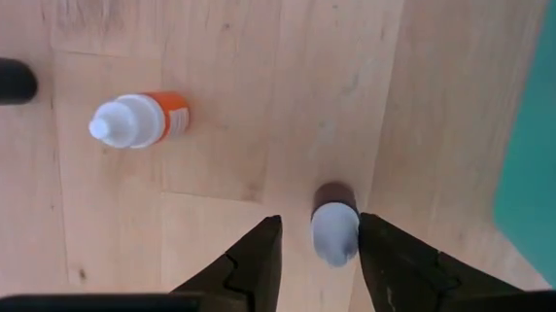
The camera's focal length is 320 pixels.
What's the biggest dimension of the white cap located at 126,124?
[a] 5 millimeters [b] 2 millimeters [c] 23 millimeters [d] 11 millimeters
[c] 23 millimeters
The white cap located at 126,124 — how wide is it in reality? No need to be exact.
16 millimeters
